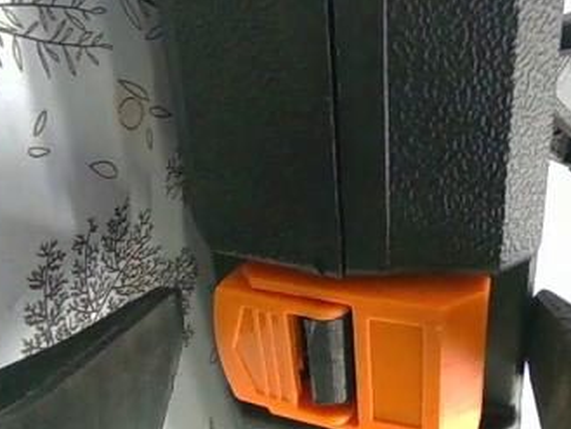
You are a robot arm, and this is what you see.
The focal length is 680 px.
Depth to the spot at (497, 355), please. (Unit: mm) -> 133
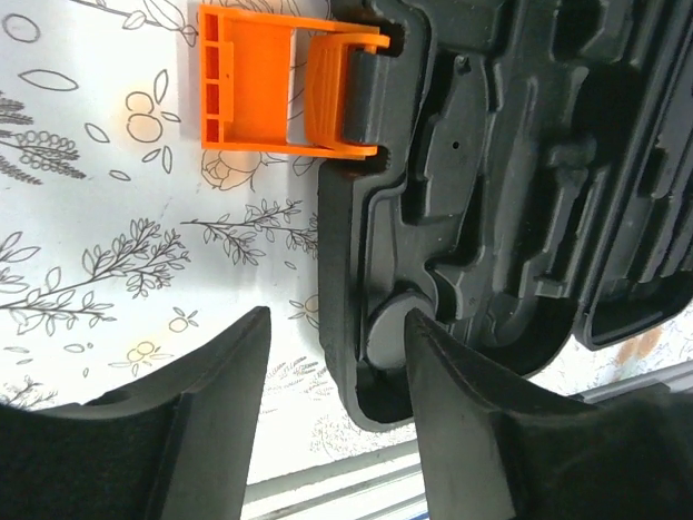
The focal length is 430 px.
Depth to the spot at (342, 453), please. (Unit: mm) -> 219
